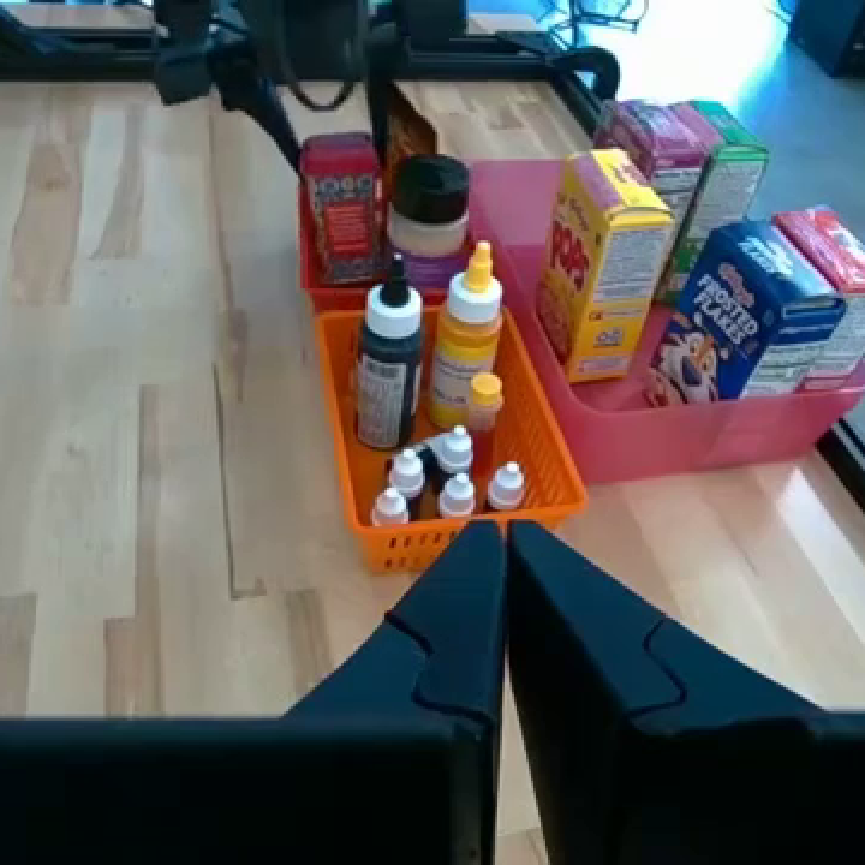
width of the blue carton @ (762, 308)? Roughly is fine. 8 centimeters
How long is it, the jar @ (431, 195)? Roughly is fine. 7 centimeters
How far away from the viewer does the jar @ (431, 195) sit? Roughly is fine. 44 centimeters
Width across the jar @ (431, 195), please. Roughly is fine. 5 centimeters
